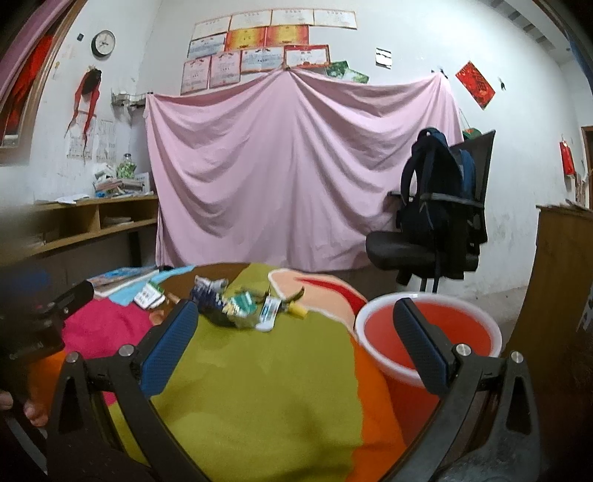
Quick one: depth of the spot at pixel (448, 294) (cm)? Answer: Seen from the camera, the spot at pixel (448, 294) lies at a depth of 124.0 cm.
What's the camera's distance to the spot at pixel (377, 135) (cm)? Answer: The camera depth at the spot at pixel (377, 135) is 108.5 cm.
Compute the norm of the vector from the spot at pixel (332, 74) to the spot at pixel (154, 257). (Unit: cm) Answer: The actual distance between the spot at pixel (332, 74) and the spot at pixel (154, 257) is close to 160.4 cm.
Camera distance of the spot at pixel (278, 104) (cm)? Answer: The range from the camera to the spot at pixel (278, 104) is 111.7 cm.
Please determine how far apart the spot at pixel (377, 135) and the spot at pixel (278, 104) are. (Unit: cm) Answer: The straight-line distance between the spot at pixel (377, 135) and the spot at pixel (278, 104) is 56.9 cm.
